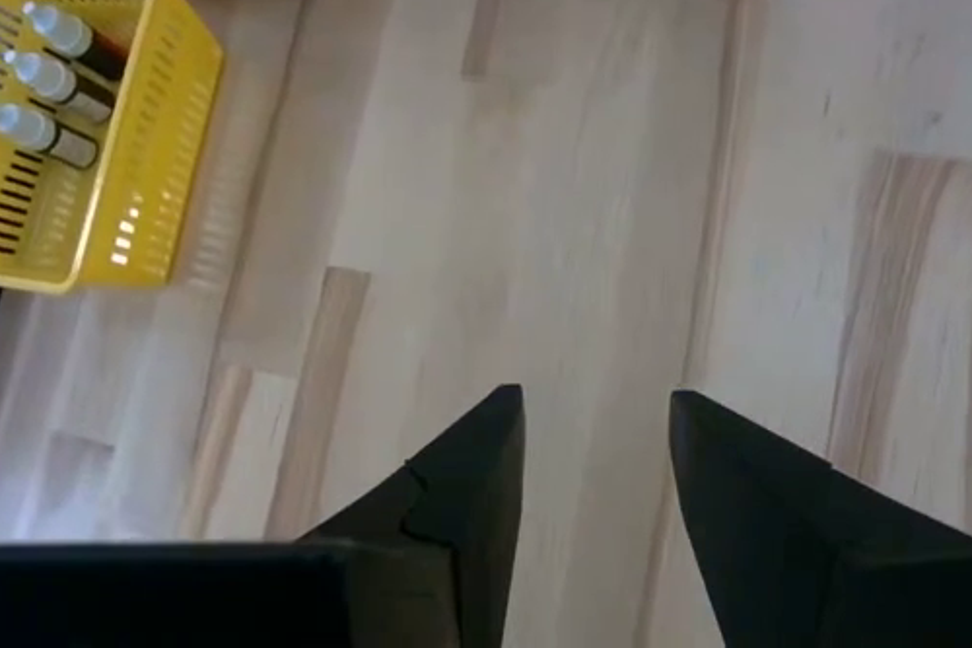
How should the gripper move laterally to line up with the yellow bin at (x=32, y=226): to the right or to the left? Left
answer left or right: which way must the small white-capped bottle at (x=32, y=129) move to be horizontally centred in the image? Right
